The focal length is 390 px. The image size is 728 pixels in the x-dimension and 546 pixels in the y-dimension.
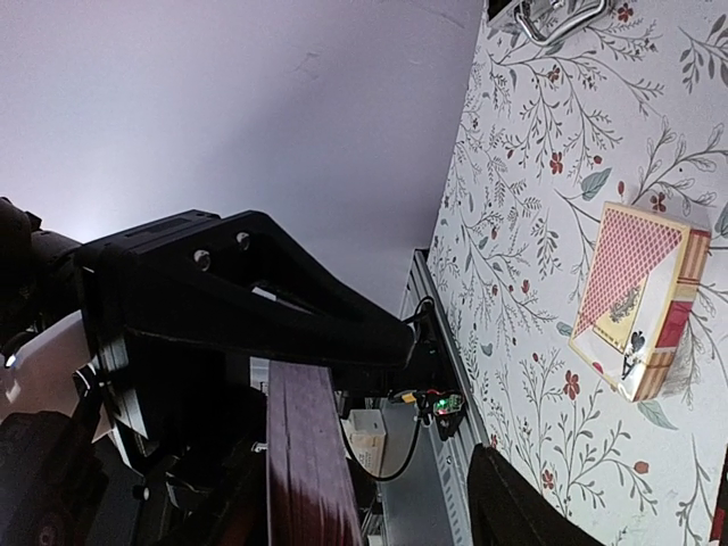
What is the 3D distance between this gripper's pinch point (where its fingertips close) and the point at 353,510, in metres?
0.04

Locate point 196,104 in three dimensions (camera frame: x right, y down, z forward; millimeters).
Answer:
(-244, -240, 486)

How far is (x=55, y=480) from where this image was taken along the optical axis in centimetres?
6.3

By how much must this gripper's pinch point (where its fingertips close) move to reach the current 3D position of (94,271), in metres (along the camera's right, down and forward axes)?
(-0.080, -0.052, 0.001)

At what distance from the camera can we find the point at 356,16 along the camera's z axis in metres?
0.44

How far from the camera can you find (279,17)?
16.90 inches

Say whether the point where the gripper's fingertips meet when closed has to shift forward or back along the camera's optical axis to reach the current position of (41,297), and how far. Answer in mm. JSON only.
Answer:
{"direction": "forward", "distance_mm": 33}

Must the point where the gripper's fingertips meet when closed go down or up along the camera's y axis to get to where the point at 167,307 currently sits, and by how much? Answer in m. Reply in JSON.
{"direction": "up", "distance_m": 0.043}

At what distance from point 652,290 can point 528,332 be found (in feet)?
0.50

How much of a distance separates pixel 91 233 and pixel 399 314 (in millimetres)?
602

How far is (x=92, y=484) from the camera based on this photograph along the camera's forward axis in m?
0.08

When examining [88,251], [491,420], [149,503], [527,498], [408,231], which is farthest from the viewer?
[149,503]

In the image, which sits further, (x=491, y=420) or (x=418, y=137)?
(x=418, y=137)

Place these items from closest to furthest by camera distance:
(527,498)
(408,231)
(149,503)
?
1. (527,498)
2. (408,231)
3. (149,503)

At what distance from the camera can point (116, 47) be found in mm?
412

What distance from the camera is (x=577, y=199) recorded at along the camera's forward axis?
241 millimetres

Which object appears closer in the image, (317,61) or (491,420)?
(491,420)

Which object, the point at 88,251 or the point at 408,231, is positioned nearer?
the point at 88,251

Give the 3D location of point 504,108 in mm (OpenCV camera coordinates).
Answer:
(138, -162, 348)

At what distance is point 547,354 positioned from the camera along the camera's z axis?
26.6 centimetres

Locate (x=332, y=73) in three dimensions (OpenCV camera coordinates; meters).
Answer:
(-0.046, -0.270, 0.484)

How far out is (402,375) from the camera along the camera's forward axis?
45.7 cm

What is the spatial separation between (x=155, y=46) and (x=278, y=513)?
1.906 feet

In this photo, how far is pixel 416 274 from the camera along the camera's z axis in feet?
2.12

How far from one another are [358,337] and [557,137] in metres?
0.25

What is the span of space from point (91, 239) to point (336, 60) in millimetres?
527

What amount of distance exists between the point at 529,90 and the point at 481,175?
121 mm
